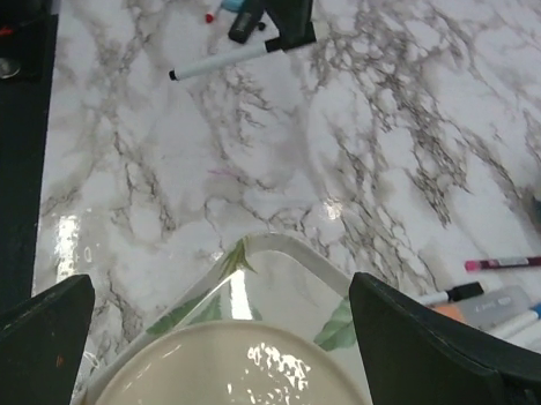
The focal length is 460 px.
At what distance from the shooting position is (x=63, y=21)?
519 millimetres

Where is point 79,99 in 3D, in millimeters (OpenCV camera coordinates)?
(-198, -106, 460)

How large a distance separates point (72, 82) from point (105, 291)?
242 millimetres

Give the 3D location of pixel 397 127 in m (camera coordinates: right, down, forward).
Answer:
(0.138, -0.082, 0.512)

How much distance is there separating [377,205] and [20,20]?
432 mm

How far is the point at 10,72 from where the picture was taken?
0.457m

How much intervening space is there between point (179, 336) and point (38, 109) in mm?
279

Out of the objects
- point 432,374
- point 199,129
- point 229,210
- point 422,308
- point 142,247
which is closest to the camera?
point 432,374

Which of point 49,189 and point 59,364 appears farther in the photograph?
point 49,189

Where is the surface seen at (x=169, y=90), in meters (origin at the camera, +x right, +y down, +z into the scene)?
(-0.109, -0.120, 0.487)

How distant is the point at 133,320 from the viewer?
0.349 meters

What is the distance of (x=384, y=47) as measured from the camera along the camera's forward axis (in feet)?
1.916

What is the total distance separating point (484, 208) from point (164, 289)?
0.327 meters

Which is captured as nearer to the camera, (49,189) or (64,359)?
(64,359)

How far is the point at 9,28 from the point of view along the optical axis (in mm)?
486

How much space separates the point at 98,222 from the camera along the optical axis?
0.390m

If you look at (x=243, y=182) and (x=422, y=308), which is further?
(x=243, y=182)

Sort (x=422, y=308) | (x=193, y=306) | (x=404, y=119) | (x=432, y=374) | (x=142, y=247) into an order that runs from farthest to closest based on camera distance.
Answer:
1. (x=404, y=119)
2. (x=142, y=247)
3. (x=193, y=306)
4. (x=422, y=308)
5. (x=432, y=374)

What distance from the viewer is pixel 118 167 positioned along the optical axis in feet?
1.389

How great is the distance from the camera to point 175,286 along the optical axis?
1.215 feet

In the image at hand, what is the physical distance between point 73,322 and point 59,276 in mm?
258

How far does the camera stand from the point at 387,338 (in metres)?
0.114

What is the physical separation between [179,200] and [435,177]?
0.263m
